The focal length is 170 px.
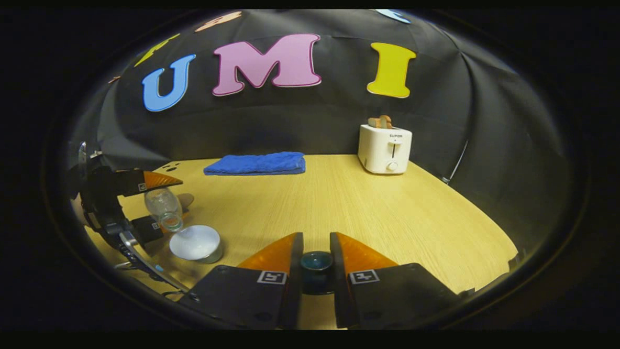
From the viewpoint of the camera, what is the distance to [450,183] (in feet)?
2.129

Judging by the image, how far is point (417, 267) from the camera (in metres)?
0.064

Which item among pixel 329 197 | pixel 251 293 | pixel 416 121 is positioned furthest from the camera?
pixel 416 121

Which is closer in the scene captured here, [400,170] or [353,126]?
[400,170]

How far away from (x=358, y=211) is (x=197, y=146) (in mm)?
711

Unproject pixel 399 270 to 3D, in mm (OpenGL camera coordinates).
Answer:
(47, -58, -67)

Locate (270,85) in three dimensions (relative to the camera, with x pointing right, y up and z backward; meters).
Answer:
(-0.141, 0.358, -0.509)

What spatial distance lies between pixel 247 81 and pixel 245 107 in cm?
11.3

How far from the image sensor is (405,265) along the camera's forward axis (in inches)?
2.76

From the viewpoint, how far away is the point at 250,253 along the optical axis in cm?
21.7

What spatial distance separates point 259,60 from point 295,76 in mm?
156

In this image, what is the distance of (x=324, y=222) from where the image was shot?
291 mm

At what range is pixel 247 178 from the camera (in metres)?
0.498

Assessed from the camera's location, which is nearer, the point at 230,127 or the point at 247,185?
the point at 247,185

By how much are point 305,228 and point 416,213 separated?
0.741 ft

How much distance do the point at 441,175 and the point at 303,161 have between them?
28.67 inches

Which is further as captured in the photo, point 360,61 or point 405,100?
point 405,100

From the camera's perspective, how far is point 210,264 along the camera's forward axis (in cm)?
17.8

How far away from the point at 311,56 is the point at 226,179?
55.8cm

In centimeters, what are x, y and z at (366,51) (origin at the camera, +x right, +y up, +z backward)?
(20.3, 51.1, -42.9)

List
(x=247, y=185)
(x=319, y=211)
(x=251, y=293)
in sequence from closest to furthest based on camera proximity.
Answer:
(x=251, y=293)
(x=319, y=211)
(x=247, y=185)

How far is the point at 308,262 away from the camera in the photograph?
0.104 m

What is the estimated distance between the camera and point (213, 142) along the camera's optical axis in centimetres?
61.6
